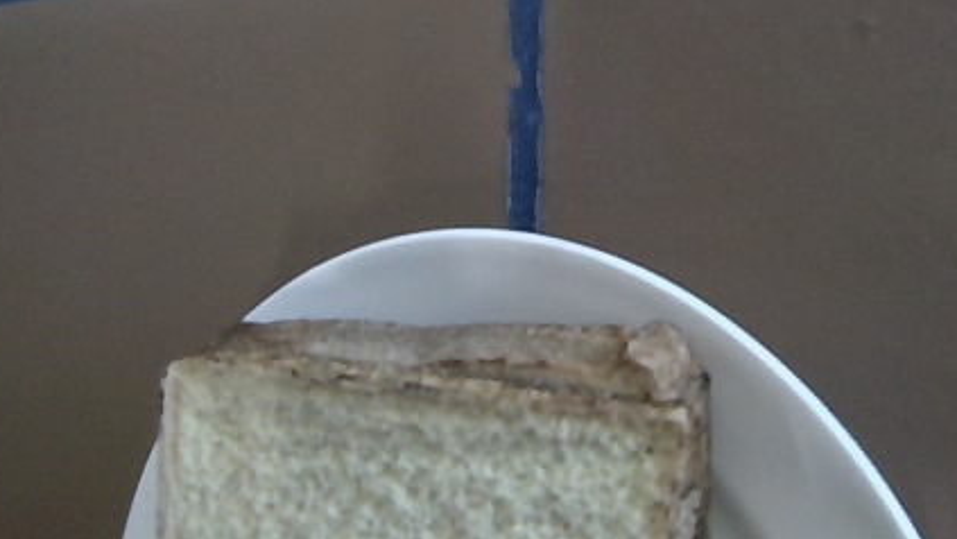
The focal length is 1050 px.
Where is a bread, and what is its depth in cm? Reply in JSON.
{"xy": [467, 503], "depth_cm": 18.1}
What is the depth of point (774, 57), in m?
0.23
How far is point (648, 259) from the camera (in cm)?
23.6
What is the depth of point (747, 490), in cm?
19.6
